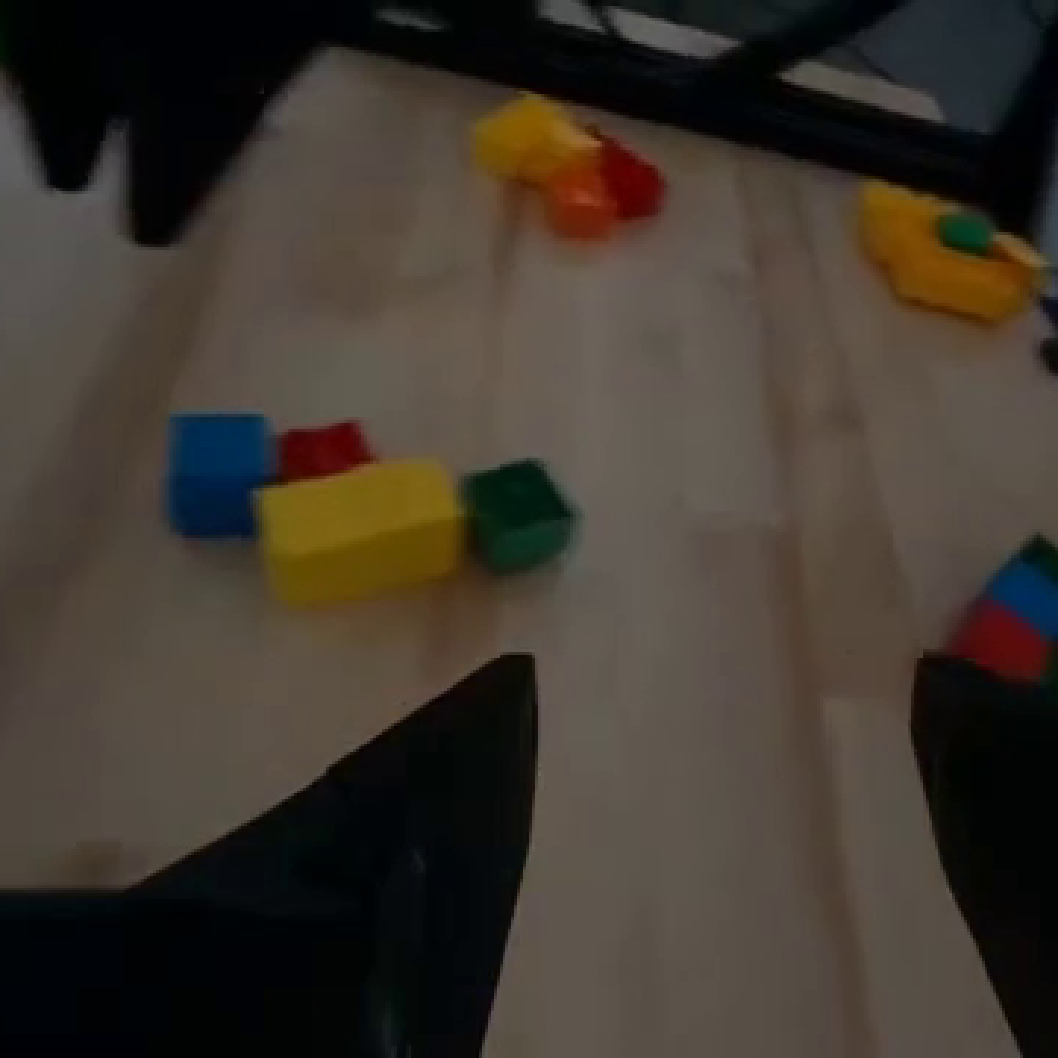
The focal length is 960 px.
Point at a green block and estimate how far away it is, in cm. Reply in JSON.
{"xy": [515, 515], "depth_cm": 33.5}
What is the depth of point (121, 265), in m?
0.403
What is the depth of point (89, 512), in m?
0.317
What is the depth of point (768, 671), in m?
0.348
